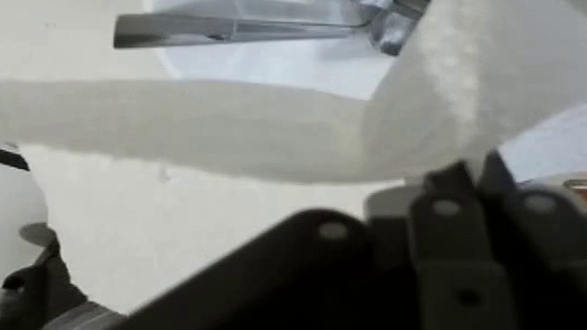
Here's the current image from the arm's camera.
- Has pixel (x=268, y=259) got more than 0.2 m of space between it and the camera? True or false?
- false
- What's the camera depth reading for pixel (x=345, y=247)? Round it.
- 0.12 m
- Which one is deeper in the image, pixel (x=509, y=212) or pixel (x=249, y=2)?
- pixel (x=249, y=2)
- distance from camera to pixel (x=198, y=24)? Round it.
- 0.30 m
- Find out if pixel (x=97, y=9) is farther than 0.4 m from the camera
True or false?
- false
- Tell me how far it is between pixel (x=97, y=9) and pixel (x=198, y=24). Round it.
- 0.04 m
